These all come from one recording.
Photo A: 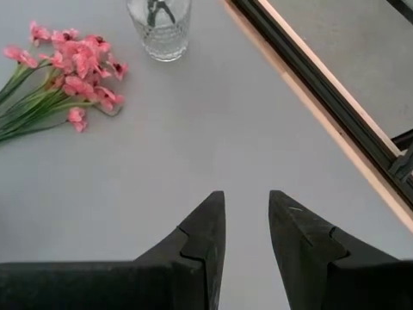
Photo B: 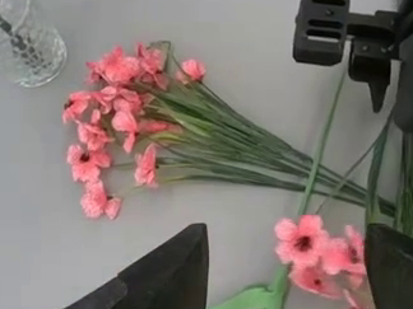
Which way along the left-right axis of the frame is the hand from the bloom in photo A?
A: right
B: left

A

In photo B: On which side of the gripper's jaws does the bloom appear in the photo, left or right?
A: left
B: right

B

